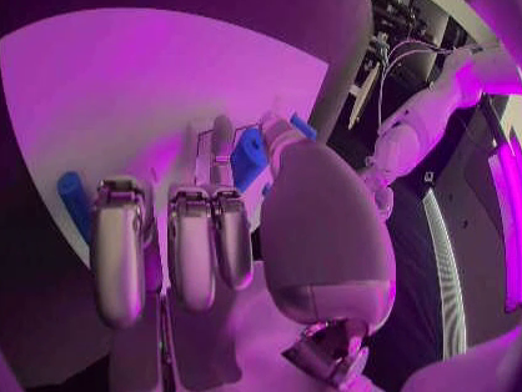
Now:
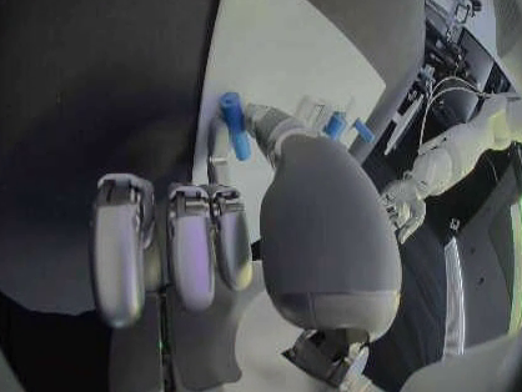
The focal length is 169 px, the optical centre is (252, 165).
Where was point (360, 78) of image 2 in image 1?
[284, 71]
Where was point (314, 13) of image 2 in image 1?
[152, 20]
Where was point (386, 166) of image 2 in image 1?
[353, 139]
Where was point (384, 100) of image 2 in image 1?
[331, 83]
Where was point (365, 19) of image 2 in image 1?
out of view
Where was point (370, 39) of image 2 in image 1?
[286, 17]
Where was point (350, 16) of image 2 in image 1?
out of view
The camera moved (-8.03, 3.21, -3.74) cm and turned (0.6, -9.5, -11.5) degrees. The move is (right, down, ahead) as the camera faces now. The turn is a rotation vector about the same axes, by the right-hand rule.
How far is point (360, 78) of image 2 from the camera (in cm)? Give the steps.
Same point in image 1: (284, 71)
Lens distortion: too large to triangulate
Depth ≈ 21.4 cm
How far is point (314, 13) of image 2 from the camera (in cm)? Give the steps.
Same point in image 1: (152, 20)
Lens distortion: too large to triangulate
Depth ≈ 11.4 cm
